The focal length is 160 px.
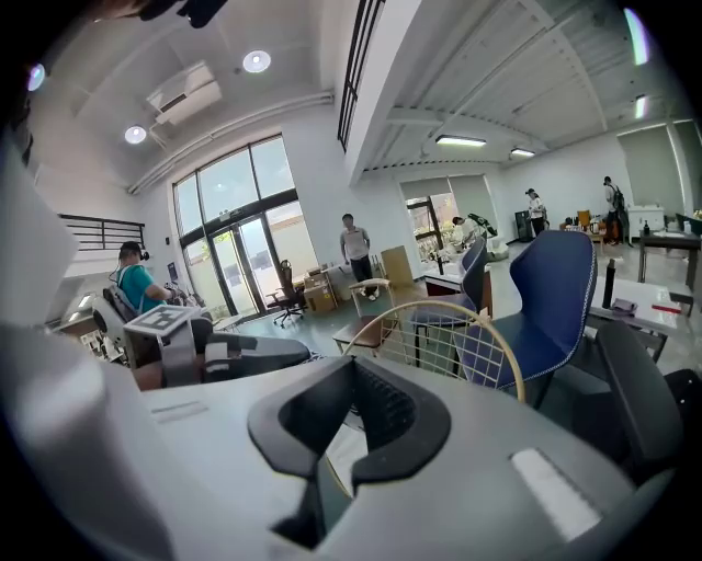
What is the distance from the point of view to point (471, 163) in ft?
12.212

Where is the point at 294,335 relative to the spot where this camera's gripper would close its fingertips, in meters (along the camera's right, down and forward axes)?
(-0.879, 0.813, 2.204)

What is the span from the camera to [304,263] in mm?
3659

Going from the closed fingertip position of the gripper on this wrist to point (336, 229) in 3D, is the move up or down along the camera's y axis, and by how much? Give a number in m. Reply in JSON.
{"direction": "up", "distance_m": 1.101}

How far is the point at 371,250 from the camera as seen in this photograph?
360.6 cm

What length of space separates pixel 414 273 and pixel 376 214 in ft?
5.328

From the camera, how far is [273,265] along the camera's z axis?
141.45 inches

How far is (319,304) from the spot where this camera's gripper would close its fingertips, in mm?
2886

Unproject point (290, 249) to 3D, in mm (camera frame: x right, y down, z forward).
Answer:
(-1453, -652, 3594)

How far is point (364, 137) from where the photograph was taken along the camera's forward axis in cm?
177.3

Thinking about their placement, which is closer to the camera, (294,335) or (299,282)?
(294,335)

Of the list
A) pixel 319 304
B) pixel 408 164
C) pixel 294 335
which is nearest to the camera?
pixel 294 335

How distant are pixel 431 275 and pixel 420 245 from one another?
2756 mm

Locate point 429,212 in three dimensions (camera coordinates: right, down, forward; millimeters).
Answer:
(1988, -1740, 3975)

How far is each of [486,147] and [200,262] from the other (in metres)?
7.569

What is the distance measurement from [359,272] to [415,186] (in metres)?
2.934

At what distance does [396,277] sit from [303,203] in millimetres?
2615

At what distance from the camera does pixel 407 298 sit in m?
2.670

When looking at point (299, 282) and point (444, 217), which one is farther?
point (444, 217)

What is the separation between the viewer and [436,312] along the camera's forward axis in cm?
94.4

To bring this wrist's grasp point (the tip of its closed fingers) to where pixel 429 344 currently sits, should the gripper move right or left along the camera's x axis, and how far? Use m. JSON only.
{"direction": "right", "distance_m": 0.690}

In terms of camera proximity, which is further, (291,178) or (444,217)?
(444,217)

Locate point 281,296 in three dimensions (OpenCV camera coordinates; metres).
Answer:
(-1.444, 0.370, 3.119)

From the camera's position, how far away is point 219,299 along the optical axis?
3435mm

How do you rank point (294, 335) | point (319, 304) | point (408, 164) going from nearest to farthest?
point (294, 335), point (319, 304), point (408, 164)

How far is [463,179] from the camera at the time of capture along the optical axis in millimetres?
3898

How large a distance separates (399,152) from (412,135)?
0.605 meters
